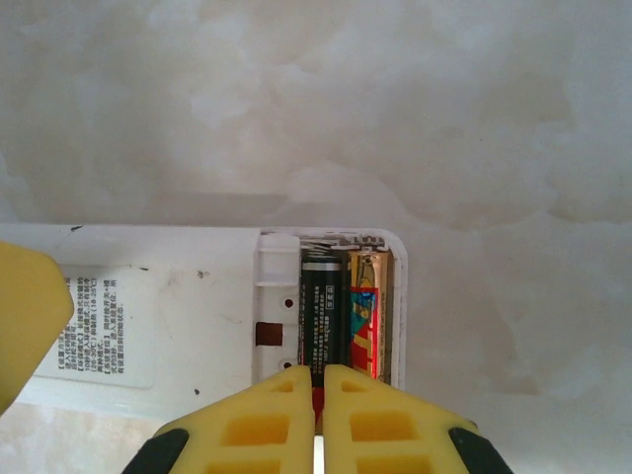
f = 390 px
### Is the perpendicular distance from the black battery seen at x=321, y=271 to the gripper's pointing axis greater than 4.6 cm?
Nope

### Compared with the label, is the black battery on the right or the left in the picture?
Right

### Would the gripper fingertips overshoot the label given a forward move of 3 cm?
Yep

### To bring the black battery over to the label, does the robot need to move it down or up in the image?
Down

